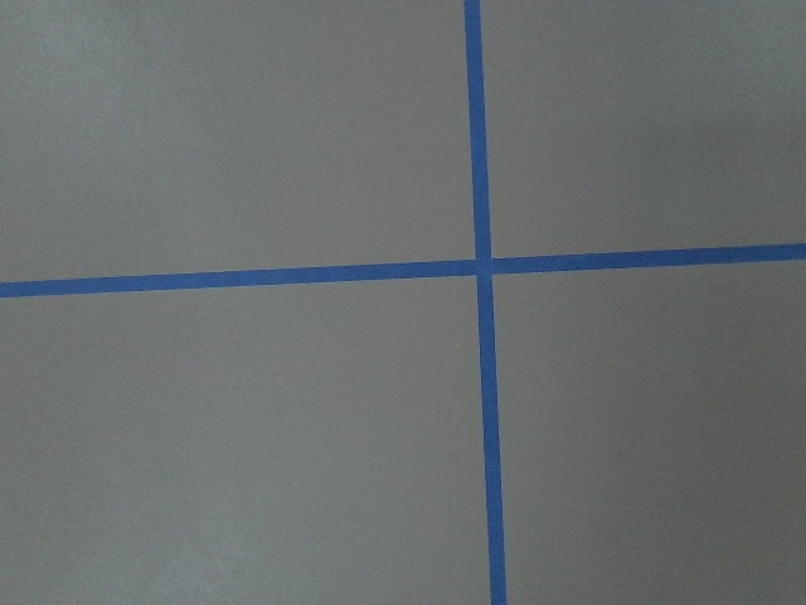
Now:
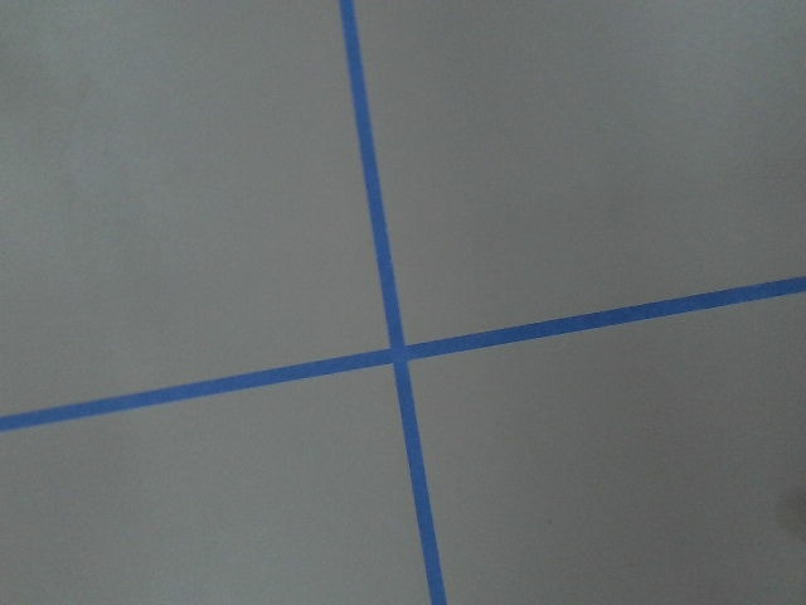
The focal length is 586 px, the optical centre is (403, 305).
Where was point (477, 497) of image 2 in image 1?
[546, 421]
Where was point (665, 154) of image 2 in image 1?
[800, 88]
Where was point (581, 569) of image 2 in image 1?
[641, 505]
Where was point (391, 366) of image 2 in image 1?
[474, 277]
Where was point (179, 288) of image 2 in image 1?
[264, 169]
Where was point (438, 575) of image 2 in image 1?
[495, 492]
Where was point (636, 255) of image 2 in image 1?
[751, 193]
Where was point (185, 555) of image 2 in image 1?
[243, 440]
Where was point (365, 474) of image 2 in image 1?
[434, 383]
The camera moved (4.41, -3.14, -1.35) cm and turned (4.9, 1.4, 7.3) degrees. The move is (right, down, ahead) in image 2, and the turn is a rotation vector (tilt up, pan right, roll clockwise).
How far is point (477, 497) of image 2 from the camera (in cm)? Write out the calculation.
Match in image 1: (546, 421)
Lens distortion: small
Without the rotation = (546, 421) rotated by (-4.9, -1.4, -7.3) degrees = (551, 454)
Shift in x = 551 - 477 = 74 px
Pixels from centre = 551 - 403 = 148 px
Depth = (focal length * move right - pixels from centre * move ahead) / shift = (586 * 4.41 - 148 * (-1.35)) / 74 = (2584.26 - (-199.8)) / 74 = 2784.06 / 74 = 37.6 cm
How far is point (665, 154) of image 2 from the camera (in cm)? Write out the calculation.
Match in image 1: (800, 88)
Lens distortion: small
Without the rotation = (800, 88) rotated by (-4.9, -1.4, -7.3) degrees = (742, 101)
Shift in x = 742 - 665 = 77 px
Pixels from centre = 742 - 403 = 339 px
Depth = (focal length * move right - pixels from centre * move ahead) / shift = (586 * 4.41 - 339 * (-1.35)) / 77 = (2584.26 - (-457.65)) / 77 = 3041.91 / 77 = 39.5 cm
